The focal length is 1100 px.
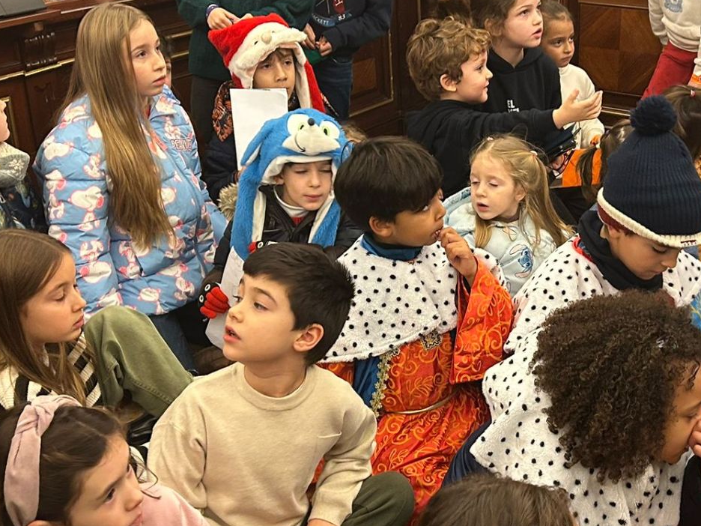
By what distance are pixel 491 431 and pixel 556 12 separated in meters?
2.04

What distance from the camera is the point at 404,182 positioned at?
212cm

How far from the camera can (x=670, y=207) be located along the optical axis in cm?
195

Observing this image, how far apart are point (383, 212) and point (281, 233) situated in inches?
18.5

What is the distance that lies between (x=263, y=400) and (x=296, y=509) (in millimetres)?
216

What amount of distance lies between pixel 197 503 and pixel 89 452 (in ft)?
1.44

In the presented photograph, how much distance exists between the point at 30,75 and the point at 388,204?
163 cm

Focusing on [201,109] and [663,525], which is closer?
[663,525]

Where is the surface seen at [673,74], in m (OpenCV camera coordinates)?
(1.11, -0.65, 3.68)

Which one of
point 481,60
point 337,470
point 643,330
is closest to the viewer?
point 643,330

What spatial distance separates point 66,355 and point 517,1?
1720 millimetres

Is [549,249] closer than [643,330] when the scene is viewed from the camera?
No

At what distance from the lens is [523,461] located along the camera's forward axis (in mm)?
1713

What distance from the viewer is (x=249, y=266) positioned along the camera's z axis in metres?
1.88

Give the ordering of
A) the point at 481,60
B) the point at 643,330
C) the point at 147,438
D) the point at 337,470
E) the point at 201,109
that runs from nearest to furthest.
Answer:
the point at 643,330
the point at 337,470
the point at 147,438
the point at 481,60
the point at 201,109

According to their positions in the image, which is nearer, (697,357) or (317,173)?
(697,357)

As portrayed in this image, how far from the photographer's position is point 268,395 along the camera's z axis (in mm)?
1864

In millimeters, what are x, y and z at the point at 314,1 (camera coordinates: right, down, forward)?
(-110, -833, 3528)

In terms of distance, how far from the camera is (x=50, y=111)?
3453 millimetres

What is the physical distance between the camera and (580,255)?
83.1 inches

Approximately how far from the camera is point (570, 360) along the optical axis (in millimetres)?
1631

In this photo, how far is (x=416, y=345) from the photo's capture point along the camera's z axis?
2.22 m

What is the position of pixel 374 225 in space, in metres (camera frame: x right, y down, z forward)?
(0.05, -0.08, 2.20)
